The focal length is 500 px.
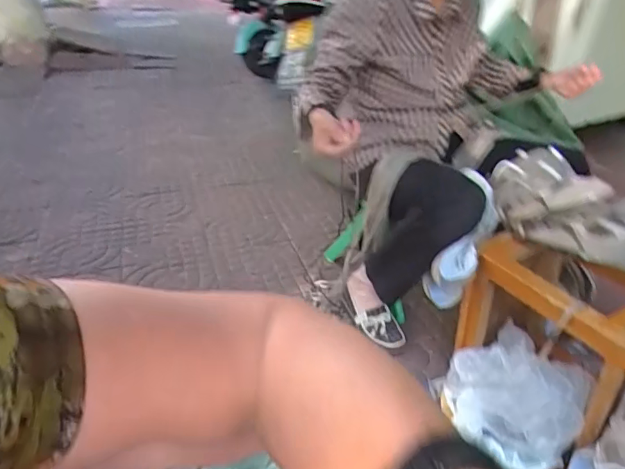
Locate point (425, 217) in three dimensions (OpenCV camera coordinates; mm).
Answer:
(218, -33, 948)

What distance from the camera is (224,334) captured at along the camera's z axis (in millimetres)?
255

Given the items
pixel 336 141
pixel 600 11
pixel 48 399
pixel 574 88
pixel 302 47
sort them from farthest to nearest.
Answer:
pixel 302 47 > pixel 600 11 > pixel 574 88 > pixel 336 141 > pixel 48 399

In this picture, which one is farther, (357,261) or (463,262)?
(357,261)

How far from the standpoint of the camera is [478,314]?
914 millimetres

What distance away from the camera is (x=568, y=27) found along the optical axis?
1600mm

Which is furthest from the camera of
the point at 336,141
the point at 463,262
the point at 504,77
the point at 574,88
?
the point at 504,77

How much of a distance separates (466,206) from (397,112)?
29.3cm

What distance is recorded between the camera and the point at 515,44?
5.176ft

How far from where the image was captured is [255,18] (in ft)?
8.673

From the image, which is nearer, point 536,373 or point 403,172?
point 536,373

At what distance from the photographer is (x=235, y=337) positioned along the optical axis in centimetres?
25.5

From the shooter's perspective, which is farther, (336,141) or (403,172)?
(403,172)

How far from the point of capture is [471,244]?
2.941 ft

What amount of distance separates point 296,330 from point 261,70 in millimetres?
2513

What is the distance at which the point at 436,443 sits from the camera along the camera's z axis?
16.9cm

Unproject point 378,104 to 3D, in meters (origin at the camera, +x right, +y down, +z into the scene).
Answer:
(0.144, -0.281, 1.075)

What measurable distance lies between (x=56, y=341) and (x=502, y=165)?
0.852 metres

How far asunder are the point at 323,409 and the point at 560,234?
0.720 metres

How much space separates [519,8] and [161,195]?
132.5 cm

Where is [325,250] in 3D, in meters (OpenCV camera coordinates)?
(0.039, 0.046, 1.444)

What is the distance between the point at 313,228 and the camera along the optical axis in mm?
1691

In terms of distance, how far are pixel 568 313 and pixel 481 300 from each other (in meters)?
0.191
